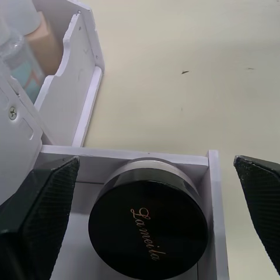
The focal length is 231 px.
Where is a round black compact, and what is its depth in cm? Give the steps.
Location: (148, 226)
Opposite edges: (90, 238), (199, 206)
Size in pixels = √((199 − 90)² + (238 − 206)²) = 114 px
Physical size ≈ 4.7 cm
Distance = focal length × physical size / size in pixels = 231 × 4.7 / 114 = 9.5 cm
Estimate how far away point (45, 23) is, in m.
0.161
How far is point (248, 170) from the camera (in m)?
0.089
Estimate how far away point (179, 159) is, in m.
0.114
